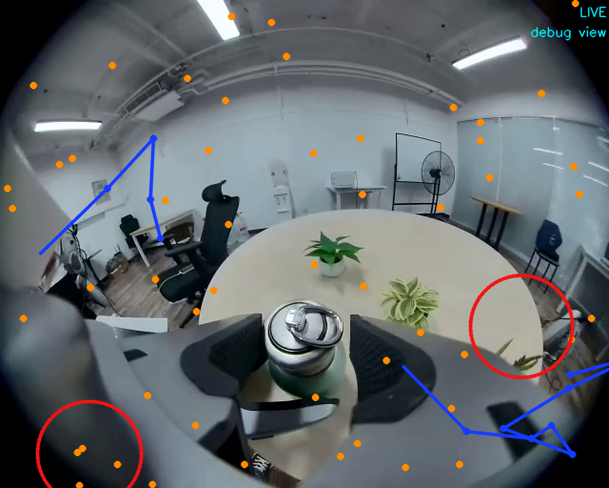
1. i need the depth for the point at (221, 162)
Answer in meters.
2.14 m.
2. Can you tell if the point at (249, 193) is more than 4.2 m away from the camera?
No.
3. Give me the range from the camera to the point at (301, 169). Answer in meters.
2.32 m.
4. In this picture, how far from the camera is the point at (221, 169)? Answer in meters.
2.20 m.
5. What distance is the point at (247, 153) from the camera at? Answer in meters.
2.12 m.
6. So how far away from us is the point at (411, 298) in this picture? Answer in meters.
0.16 m.
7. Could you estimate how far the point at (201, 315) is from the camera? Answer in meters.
0.25 m.
